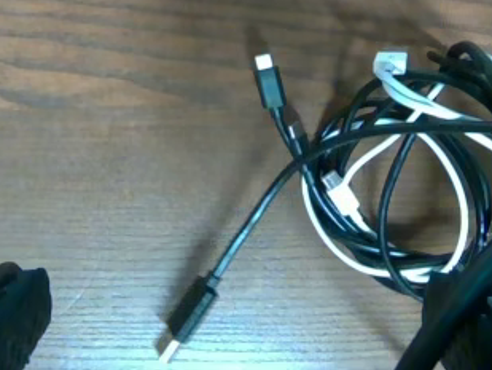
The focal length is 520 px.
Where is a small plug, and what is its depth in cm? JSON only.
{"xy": [188, 316], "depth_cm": 25.9}
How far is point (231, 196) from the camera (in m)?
0.271
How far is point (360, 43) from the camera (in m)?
0.288
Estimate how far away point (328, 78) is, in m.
0.284
